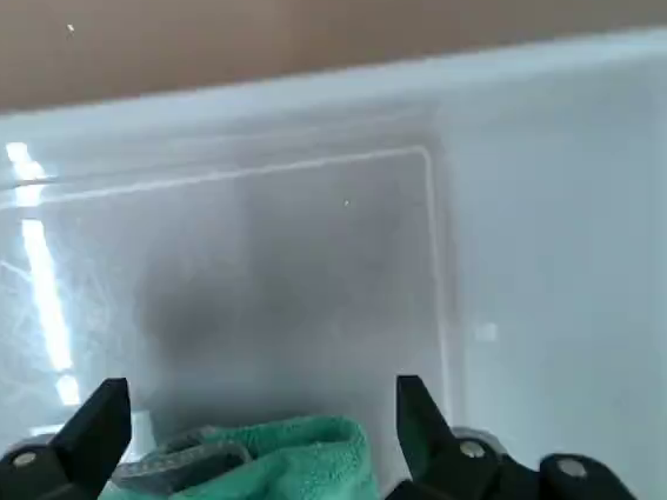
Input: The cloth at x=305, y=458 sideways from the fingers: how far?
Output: Right by 13 mm
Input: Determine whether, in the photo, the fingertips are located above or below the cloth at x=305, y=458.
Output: Above
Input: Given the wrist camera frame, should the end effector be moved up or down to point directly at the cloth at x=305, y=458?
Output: Down
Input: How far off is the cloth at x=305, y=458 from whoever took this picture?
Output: ~145 mm
